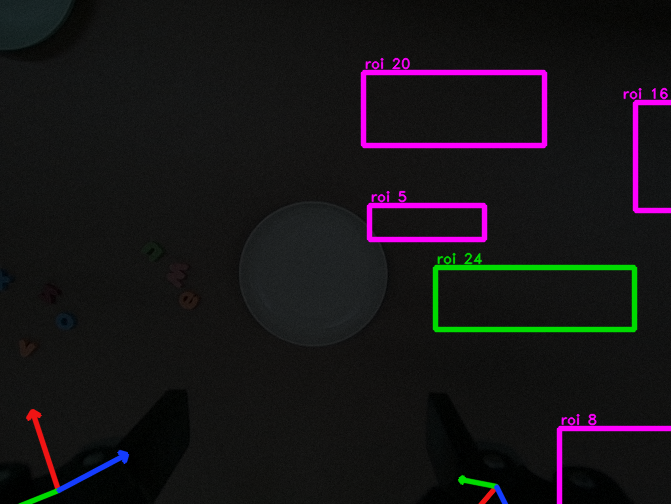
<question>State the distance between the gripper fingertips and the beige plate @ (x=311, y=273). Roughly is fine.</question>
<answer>40 centimeters.</answer>
